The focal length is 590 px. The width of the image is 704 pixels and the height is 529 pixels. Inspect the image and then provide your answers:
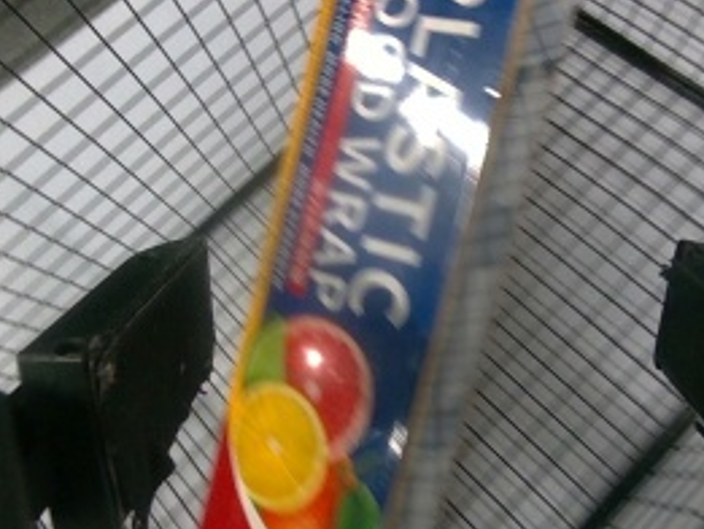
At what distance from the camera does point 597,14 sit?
274 millimetres

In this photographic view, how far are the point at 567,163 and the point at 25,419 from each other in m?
0.24

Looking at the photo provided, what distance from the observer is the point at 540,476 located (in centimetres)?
22.1

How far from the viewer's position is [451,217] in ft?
0.42

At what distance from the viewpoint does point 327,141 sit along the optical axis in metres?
0.14

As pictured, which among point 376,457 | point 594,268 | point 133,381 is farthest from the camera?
point 594,268

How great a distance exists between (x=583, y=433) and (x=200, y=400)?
15.5cm

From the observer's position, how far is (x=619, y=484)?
21.6 centimetres

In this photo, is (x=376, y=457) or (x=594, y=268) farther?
(x=594, y=268)

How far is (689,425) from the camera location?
0.715 ft

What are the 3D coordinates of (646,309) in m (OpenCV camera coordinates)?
(0.119, 0.018, 0.233)

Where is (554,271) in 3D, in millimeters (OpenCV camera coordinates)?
(85, 3, 243)

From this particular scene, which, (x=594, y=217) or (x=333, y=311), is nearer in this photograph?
(x=333, y=311)

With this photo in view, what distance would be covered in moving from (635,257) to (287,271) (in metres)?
0.16

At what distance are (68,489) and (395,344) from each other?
0.255 ft

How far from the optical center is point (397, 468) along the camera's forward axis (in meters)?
0.13

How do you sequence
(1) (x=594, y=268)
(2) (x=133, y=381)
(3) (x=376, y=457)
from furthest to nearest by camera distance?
(1) (x=594, y=268), (3) (x=376, y=457), (2) (x=133, y=381)

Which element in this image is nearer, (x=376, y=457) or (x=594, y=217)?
(x=376, y=457)

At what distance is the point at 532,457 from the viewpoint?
0.22m

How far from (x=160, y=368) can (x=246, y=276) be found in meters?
0.19

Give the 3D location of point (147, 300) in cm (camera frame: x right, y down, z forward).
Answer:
(-2.6, 0.5, 7.5)

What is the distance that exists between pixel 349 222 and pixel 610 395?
0.480ft

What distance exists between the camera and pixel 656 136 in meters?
0.25
